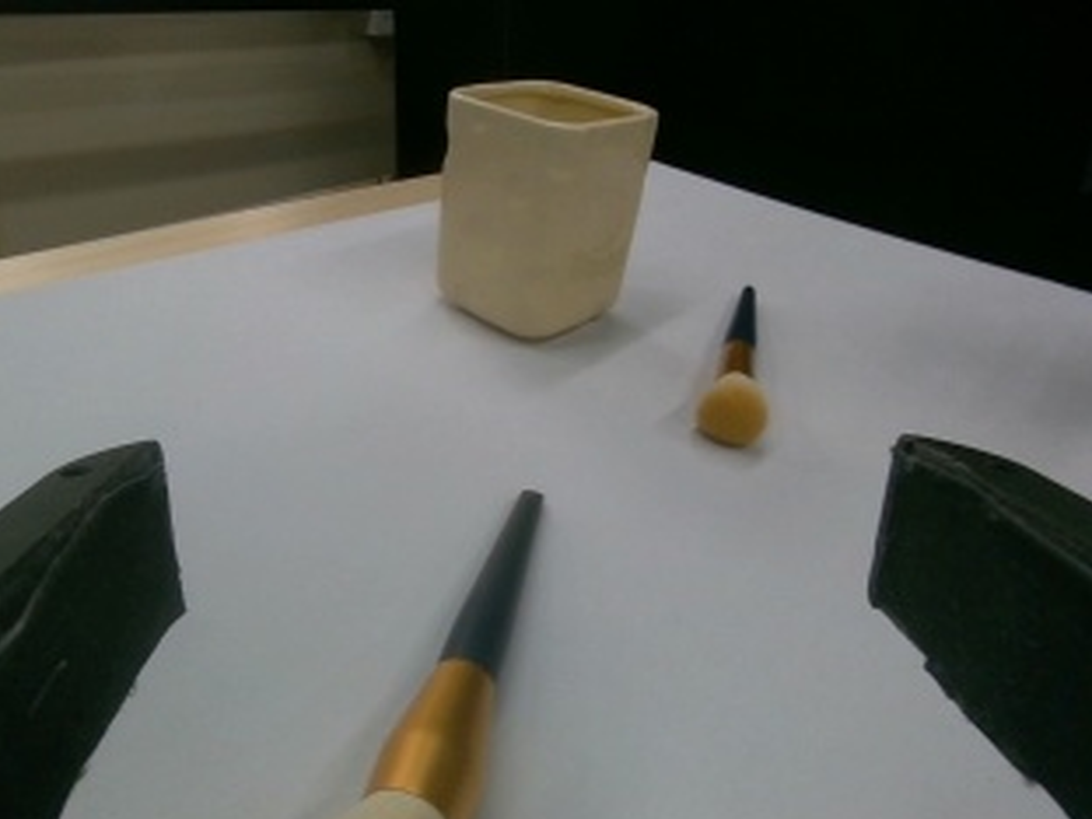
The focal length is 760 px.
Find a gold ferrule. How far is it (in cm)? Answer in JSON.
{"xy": [435, 754], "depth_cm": 16.8}
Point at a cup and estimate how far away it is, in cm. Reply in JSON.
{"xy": [547, 138], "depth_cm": 32.6}
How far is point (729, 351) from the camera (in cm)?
36.6
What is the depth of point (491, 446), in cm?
31.1
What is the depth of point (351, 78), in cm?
170.4
